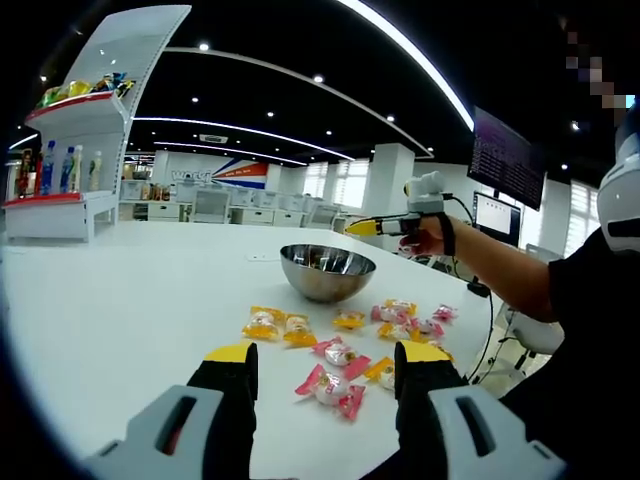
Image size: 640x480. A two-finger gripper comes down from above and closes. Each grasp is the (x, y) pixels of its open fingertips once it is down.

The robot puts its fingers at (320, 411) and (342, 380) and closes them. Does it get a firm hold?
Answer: Yes

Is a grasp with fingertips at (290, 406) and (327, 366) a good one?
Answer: Yes

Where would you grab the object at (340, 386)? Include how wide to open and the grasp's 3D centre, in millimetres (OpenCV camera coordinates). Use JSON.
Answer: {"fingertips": [[315, 410], [337, 375]], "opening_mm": 63, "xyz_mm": [1, 163, 191]}

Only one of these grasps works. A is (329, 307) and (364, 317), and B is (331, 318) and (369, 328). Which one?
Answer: B

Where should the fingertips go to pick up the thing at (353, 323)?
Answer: [[333, 317], [365, 325]]

